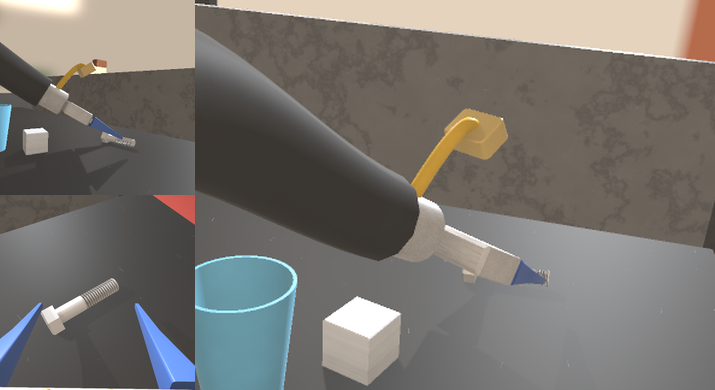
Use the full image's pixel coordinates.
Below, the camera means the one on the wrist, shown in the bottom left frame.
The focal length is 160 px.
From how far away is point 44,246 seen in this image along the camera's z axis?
272mm

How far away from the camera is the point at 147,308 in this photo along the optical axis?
0.212 m

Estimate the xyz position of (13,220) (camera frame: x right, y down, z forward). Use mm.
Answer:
(-205, -177, 381)

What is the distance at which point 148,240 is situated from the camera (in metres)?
0.283

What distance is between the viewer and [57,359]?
0.581ft

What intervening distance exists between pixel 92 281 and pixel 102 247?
7.4 cm

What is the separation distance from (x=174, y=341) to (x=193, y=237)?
0.206m

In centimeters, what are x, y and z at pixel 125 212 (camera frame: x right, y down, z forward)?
(5.9, -16.7, 32.7)

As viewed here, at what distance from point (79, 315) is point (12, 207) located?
1.058 ft

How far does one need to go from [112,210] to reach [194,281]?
0.214 m

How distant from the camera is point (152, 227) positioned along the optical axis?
302 millimetres

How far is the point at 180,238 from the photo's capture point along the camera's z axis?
0.287 metres

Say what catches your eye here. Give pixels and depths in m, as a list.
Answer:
- bolt (77, 306): 0.186 m

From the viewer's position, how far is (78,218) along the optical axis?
31.4cm

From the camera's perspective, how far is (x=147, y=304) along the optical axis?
0.707ft
